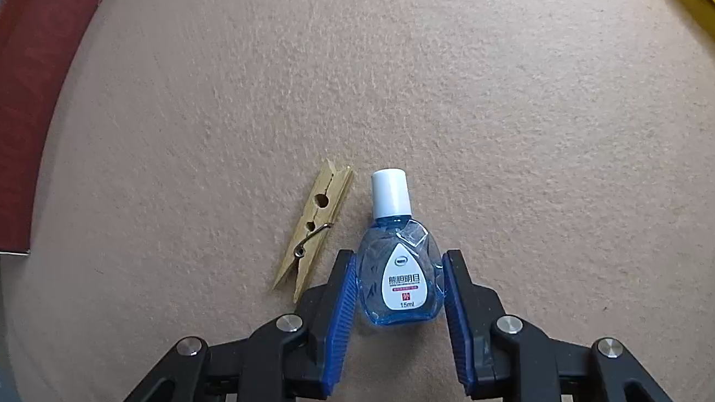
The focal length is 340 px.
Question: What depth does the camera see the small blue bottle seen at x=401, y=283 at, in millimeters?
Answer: 111 millimeters

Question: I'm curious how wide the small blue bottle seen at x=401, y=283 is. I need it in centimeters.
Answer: 2.8 centimeters

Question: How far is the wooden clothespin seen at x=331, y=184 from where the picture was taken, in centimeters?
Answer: 13.1 centimeters

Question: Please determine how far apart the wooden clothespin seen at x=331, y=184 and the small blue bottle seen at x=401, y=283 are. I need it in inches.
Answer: 1.9 inches

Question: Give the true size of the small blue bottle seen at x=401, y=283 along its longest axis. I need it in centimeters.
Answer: 5.6 centimeters

